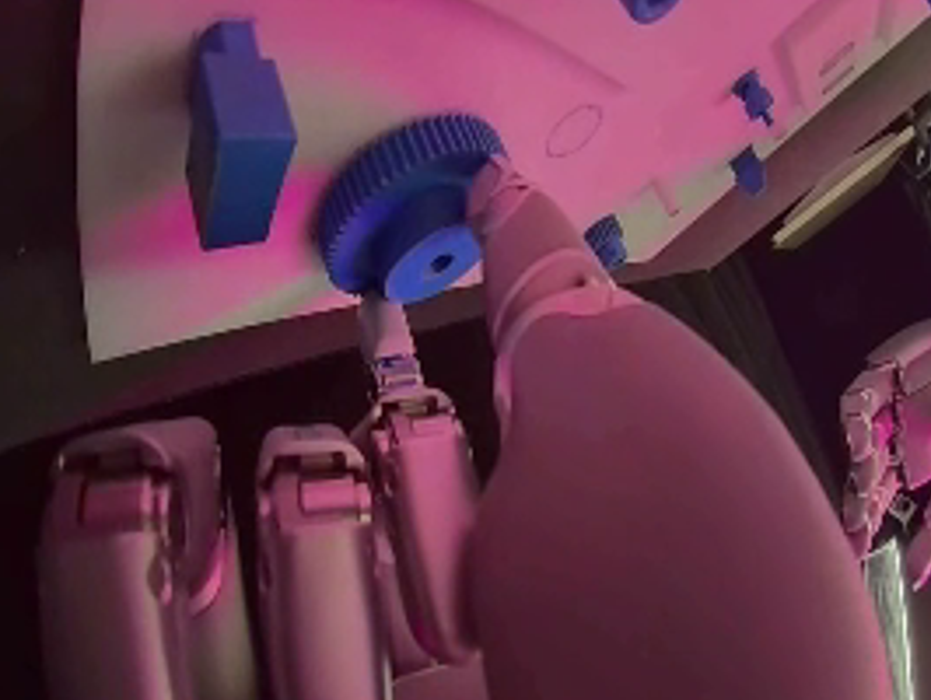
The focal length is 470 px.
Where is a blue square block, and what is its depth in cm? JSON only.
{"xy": [236, 127], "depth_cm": 5.8}
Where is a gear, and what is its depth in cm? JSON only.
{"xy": [414, 204], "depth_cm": 12.0}
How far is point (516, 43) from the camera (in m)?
0.11
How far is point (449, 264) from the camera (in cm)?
14.2
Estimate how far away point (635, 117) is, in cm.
17.3
